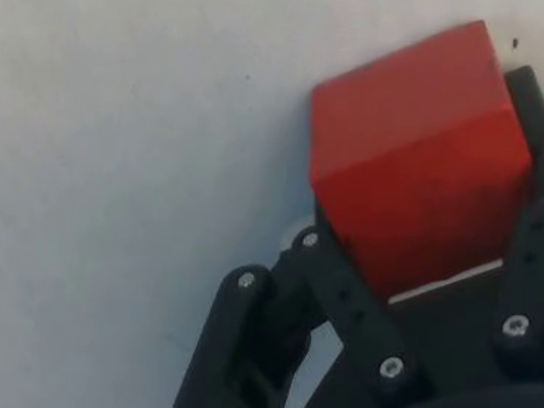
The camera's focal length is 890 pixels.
Input: I'd like the distance from the camera to pixel column 491, row 103.
Options: 20.3 cm | 41.3 cm
Output: 20.3 cm
Input: Quick one: depth of pixel column 246, row 190?
Options: 39.0 cm | 27.3 cm
Output: 27.3 cm
Input: Check whether the distance from the camera to the red cube at pixel column 413, row 152 exceeds 30 cm.
Options: Yes | No
Output: No
Input: Where along the depth axis is pixel column 201, row 50, counting from the camera?
Options: 37.4 cm | 16.7 cm | 25.0 cm | 56.0 cm
Output: 25.0 cm
Input: Compared with pixel column 516, row 121, is pixel column 161, row 24 closer to the camera?
Options: Yes | No
Output: No
Input: From where this photo was taken, how far away is pixel column 444, row 248?
Options: 22.0 cm | 11.9 cm | 40.7 cm
Output: 22.0 cm
Input: Distance of pixel column 19, row 8 from the lens?
Options: 24.4 cm | 38.6 cm
Output: 24.4 cm
